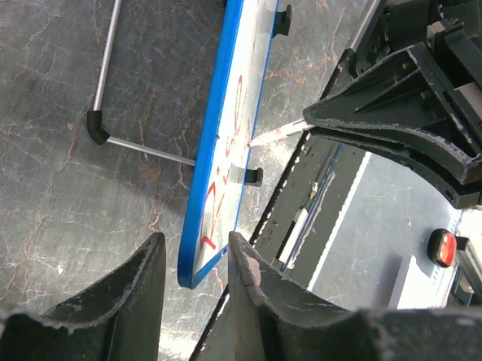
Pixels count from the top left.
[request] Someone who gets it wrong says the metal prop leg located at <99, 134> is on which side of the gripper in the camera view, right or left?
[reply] Right.
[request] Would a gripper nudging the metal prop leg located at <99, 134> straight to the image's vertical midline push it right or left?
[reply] Right.
